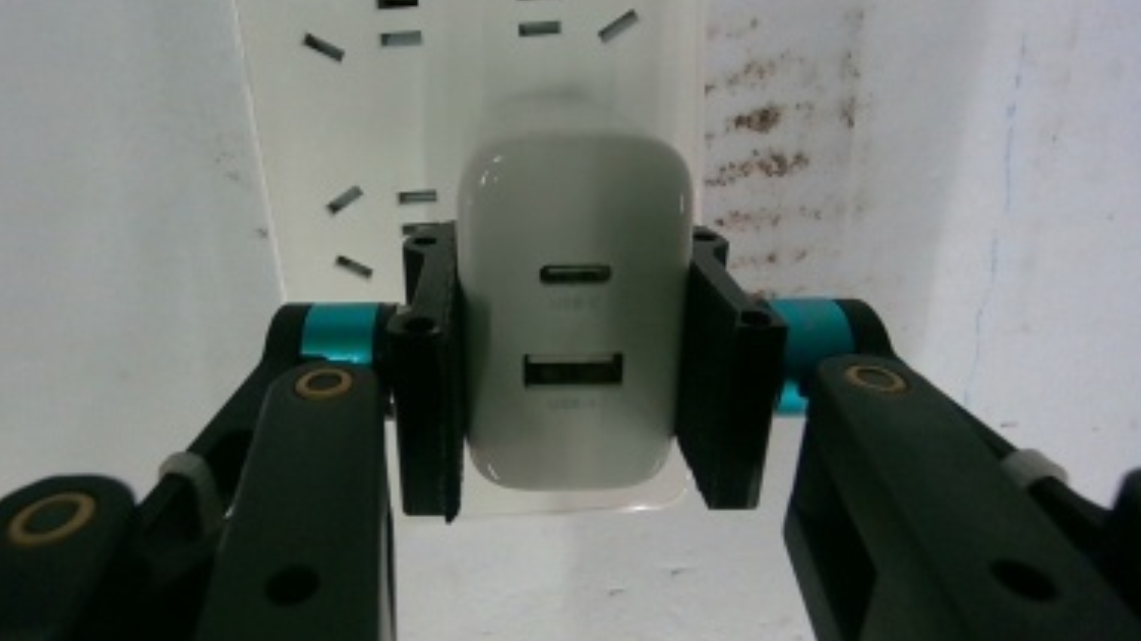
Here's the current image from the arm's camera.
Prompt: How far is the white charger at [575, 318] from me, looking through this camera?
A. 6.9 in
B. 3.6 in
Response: B.

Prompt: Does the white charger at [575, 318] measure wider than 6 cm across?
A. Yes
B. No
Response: B.

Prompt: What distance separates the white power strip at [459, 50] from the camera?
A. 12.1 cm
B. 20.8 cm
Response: A.

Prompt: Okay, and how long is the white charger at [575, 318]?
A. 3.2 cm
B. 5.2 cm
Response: B.

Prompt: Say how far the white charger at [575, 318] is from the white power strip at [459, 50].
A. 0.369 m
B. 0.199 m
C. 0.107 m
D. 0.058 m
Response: D.

